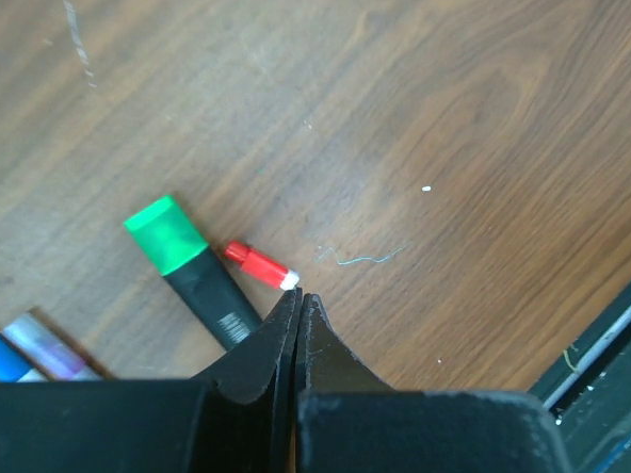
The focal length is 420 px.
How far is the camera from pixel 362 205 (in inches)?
9.32

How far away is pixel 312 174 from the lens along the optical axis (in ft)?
0.746

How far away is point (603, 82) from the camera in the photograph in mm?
258

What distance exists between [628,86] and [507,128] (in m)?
0.094

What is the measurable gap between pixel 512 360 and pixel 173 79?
0.270 meters

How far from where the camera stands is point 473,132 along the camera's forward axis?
244 mm

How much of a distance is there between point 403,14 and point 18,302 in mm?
248

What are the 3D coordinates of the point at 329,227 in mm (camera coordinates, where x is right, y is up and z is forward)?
(8, 5, 235)

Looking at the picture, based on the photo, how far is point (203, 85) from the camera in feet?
0.683

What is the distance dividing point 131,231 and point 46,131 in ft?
0.202

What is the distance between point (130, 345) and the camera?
0.727 feet

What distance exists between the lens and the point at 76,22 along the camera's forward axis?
192mm

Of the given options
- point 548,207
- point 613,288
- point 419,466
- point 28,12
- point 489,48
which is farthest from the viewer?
point 613,288

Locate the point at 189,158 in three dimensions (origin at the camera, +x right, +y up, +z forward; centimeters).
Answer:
(-6.4, 4.0, 21.2)

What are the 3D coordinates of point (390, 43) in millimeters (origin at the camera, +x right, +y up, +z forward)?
(41, 106, 225)

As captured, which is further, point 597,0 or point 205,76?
point 597,0

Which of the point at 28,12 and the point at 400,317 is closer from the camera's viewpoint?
the point at 28,12

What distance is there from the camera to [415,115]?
0.234 m

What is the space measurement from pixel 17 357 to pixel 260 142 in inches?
6.33

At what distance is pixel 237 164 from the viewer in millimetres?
218

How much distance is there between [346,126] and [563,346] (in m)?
0.218

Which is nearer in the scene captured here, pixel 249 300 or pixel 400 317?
pixel 249 300

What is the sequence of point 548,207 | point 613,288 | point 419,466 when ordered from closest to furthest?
point 419,466 < point 548,207 < point 613,288
